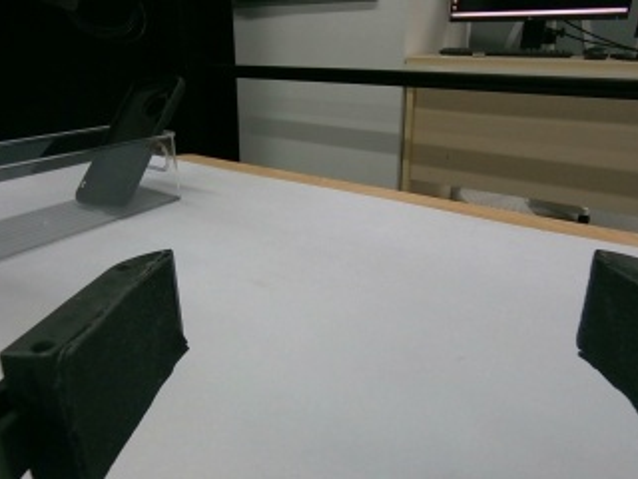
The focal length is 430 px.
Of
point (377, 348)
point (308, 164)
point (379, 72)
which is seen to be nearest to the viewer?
point (377, 348)

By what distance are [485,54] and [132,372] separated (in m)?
1.597

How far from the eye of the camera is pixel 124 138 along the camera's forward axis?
1.602ft

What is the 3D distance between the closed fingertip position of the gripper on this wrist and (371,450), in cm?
11.3

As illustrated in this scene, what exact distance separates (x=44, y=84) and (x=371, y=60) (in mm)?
1010

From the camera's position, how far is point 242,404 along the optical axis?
0.694 ft

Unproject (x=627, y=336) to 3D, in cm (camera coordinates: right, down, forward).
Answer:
(6.0, 1.9, 8.1)

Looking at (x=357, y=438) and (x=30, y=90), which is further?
(x=30, y=90)

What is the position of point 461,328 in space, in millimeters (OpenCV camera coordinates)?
(88, 55, 264)

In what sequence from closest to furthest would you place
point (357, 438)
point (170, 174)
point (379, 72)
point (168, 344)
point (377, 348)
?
point (168, 344), point (357, 438), point (377, 348), point (170, 174), point (379, 72)

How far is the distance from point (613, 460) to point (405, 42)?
1.442 metres

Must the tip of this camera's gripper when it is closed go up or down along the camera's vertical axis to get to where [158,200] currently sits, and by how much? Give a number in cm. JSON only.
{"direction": "up", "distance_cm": 4.8}

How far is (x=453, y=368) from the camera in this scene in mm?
231

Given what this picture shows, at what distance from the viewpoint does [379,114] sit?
1.544m

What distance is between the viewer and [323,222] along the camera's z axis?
42.4 cm

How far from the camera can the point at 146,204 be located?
46.1 cm

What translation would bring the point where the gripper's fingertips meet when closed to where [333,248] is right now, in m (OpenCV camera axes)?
(-0.001, 0.001, 0.258)

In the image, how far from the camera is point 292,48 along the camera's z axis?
1.633 metres

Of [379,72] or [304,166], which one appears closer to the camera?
[379,72]

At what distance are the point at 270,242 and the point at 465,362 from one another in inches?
8.01

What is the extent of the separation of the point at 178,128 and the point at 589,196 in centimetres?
137.9

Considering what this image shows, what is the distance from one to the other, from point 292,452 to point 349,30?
5.030 ft

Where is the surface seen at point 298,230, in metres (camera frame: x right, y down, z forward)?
(-0.019, -0.008, 0.407)

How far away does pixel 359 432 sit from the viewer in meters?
0.195

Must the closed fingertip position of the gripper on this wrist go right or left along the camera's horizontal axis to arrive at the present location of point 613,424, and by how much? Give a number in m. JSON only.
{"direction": "right", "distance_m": 0.122}

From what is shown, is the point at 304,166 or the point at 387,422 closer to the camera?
the point at 387,422

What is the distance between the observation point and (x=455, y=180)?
1511mm
